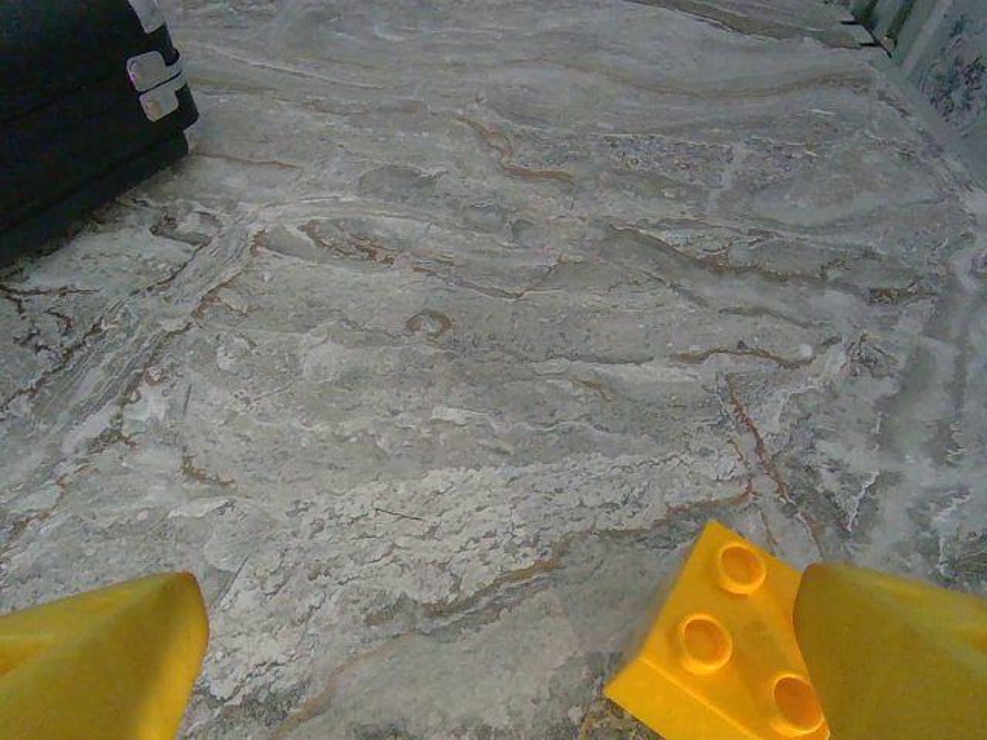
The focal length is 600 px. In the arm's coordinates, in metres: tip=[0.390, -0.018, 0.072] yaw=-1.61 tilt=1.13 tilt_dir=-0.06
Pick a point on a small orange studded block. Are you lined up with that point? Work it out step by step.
Small orange studded block: at (717, 671)
Spot straight below the gripper: (495, 680)
Offset right in the picture ≈ 0.035 m
Offset up in the picture ≈ -0.008 m
Picture right, in the arm's axes = (cos(yaw), sin(yaw)) = (cos(-1.61), sin(-1.61)) = (-0.039, -0.999)
Picture up, in the arm's axes = (-sin(yaw), cos(yaw)) = (0.999, -0.039)
Move = offset right × picture right + offset up × picture up = 0.035 × (-0.039, -0.999) + (-0.008) × (0.999, -0.039) = (-0.009, -0.035) m
Target = tip + move = (0.390, -0.018) + (-0.009, -0.035) = (0.381, -0.053) m
Distance to move = √((-0.009)² + (-0.035)²) = 0.036 m
Lined up (within 0.02 m)? 0.036 ≥ 0.02, so no
